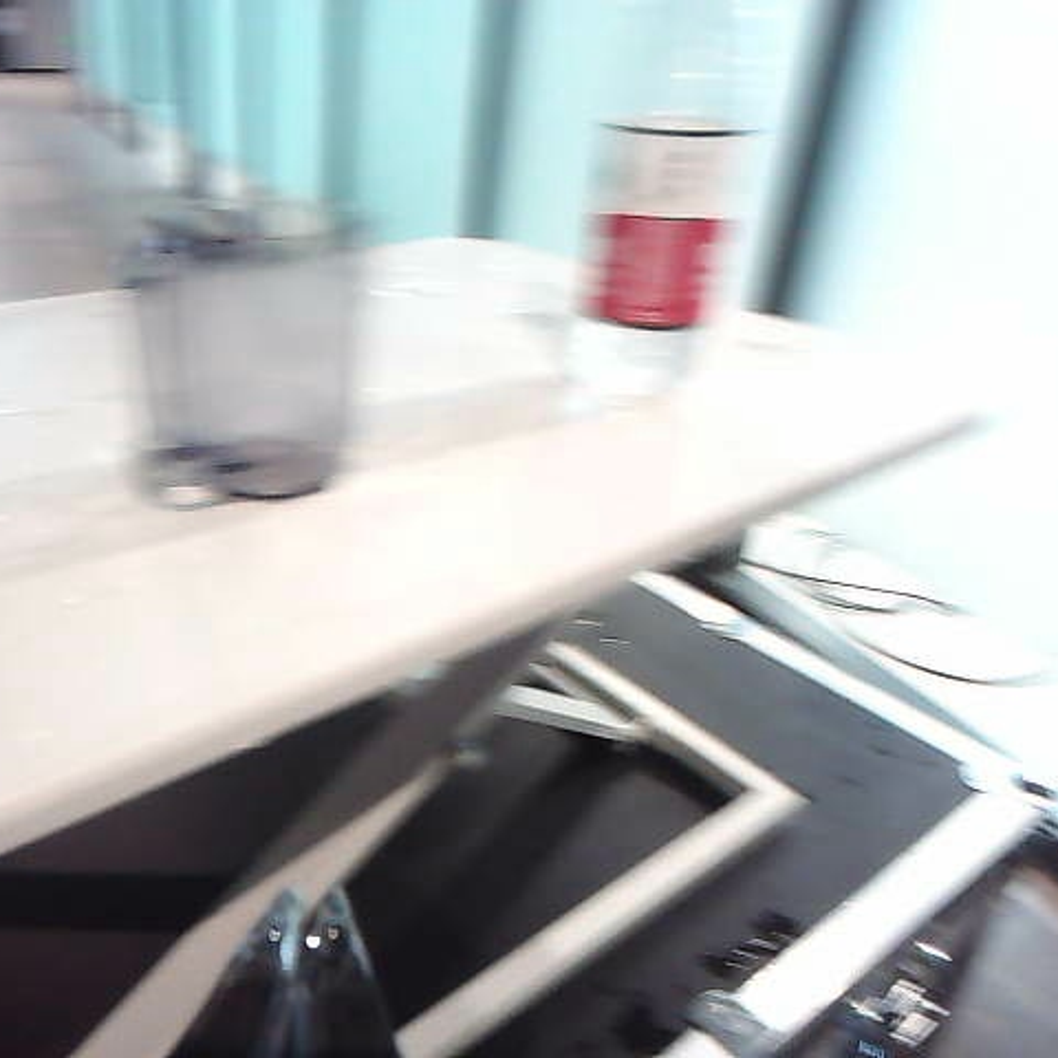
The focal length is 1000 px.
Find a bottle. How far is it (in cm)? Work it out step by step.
Pixel: (668, 142)
Edges: (593, 188), (726, 210)
Span in pixels = √((726 - 593)² + (210 - 188)²) = 135 px
Actual span ≈ 6.4 cm
Depth = focal length · actual span / span in pixels = 1000 · 6.4 / 135 = 47.4 cm
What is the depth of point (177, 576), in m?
0.338
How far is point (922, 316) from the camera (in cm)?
149.7
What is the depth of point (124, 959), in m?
0.566
